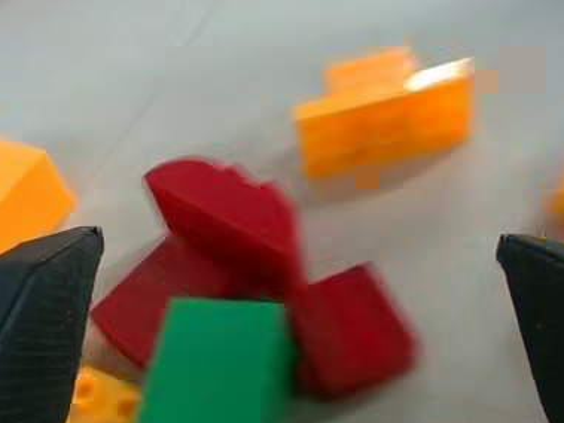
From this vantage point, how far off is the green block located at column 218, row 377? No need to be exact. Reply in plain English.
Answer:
The z-distance from the camera to the green block located at column 218, row 377 is 14 centimetres.
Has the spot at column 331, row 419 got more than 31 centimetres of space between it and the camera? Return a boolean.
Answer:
False
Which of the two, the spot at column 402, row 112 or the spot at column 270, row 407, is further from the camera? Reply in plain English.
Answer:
Given the spot at column 402, row 112 and the spot at column 270, row 407, the farther one from the lens is the spot at column 402, row 112.
